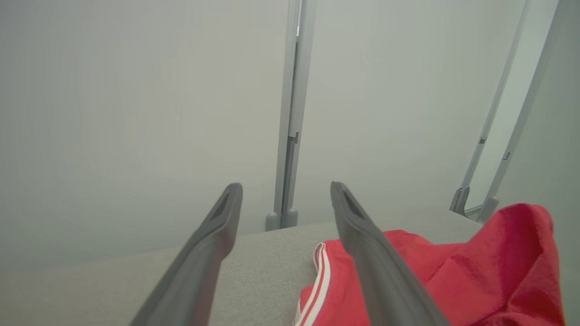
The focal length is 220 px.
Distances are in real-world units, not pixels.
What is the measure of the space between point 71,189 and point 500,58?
142.8 cm

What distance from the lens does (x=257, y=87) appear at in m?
0.550

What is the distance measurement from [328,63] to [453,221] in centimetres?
49.9

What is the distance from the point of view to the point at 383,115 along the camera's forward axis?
0.734 meters

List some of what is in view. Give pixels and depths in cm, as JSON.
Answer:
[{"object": "garment", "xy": [476, 267], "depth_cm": 20.4}]

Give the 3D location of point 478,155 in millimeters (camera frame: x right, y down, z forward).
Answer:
(851, -8, 981)

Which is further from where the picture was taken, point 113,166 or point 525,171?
point 525,171

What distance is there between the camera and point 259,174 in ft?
2.069

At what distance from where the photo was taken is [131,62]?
422 mm

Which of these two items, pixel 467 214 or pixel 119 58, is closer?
pixel 119 58

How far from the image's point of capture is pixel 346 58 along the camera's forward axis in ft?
2.043

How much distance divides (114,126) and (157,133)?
77mm

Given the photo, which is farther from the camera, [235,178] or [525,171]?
[525,171]

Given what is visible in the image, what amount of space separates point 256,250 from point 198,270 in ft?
1.033

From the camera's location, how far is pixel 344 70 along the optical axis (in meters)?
0.632

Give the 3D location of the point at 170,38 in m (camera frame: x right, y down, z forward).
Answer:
(-0.234, -0.235, 0.438)

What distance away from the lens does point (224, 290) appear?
27.1 centimetres

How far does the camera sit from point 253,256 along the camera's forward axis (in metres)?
0.340
